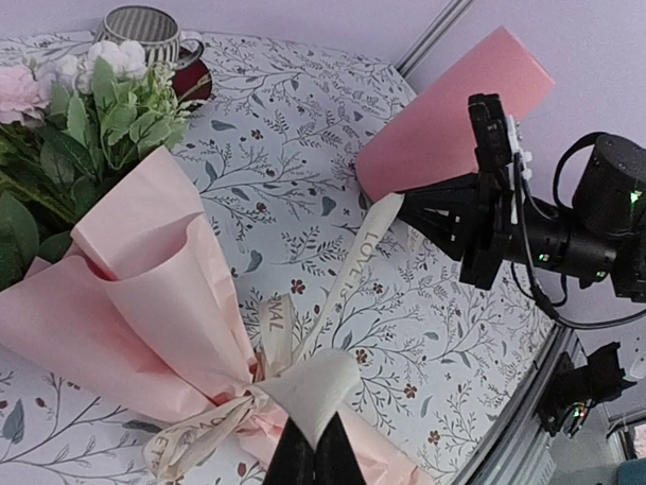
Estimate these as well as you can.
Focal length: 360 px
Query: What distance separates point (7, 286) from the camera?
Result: ~16.9 centimetres
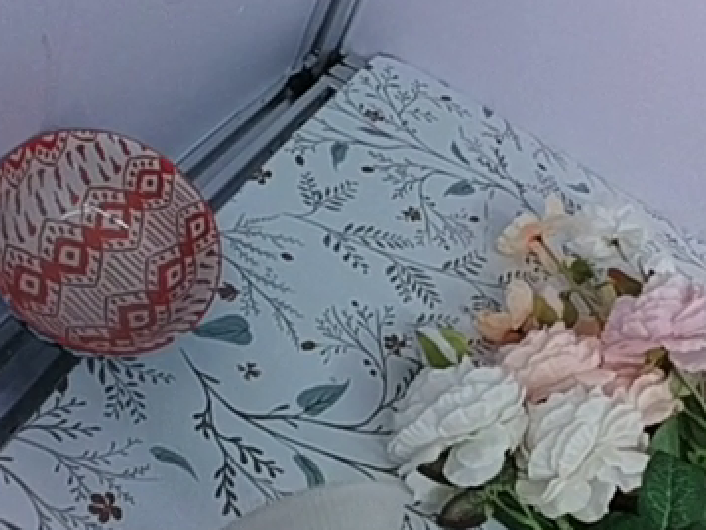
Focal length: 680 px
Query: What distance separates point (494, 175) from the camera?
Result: ~52.7 centimetres
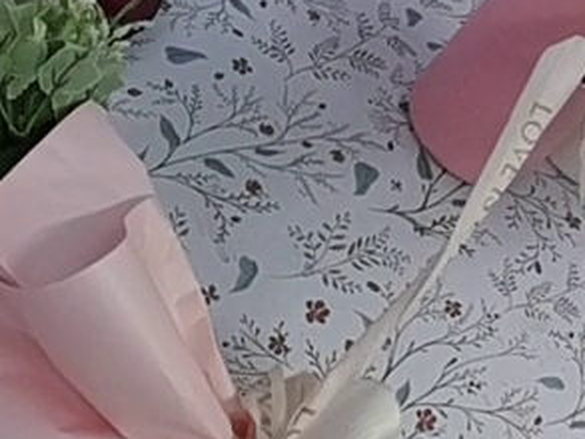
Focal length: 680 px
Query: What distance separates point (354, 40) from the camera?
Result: ~57.7 centimetres
